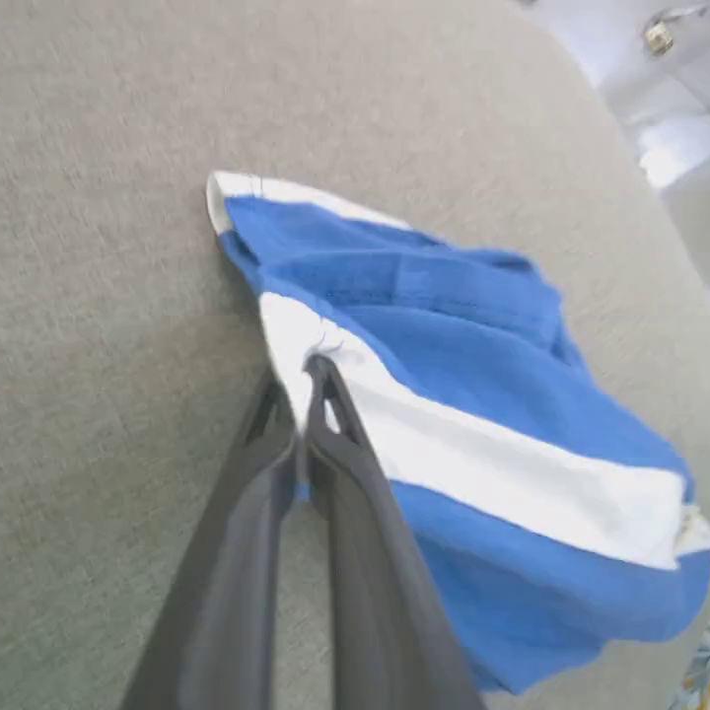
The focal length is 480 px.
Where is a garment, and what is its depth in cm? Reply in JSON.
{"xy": [543, 489], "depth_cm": 15.6}
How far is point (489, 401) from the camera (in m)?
0.17
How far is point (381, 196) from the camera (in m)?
0.23
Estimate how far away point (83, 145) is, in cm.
16.4
